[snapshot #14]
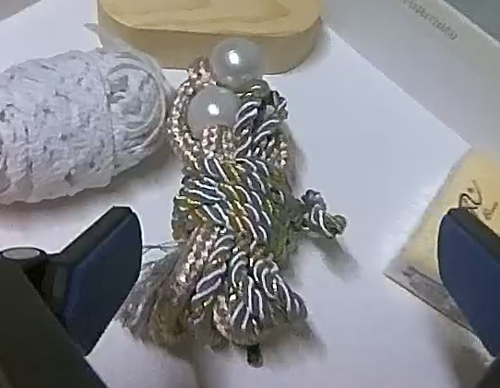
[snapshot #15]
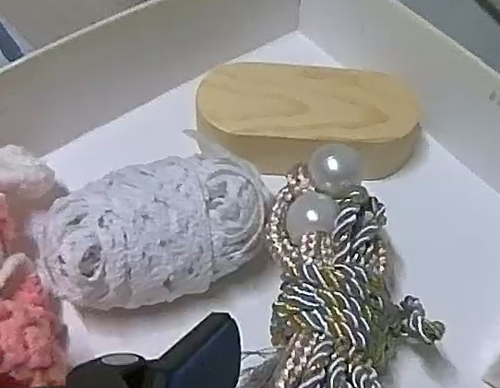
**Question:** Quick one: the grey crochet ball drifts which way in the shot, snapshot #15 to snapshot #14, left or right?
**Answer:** left

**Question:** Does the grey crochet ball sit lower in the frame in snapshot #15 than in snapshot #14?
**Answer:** yes

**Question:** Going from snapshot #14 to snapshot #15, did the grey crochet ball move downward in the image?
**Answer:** yes

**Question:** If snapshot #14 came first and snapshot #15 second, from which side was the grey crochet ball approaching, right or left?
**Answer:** left

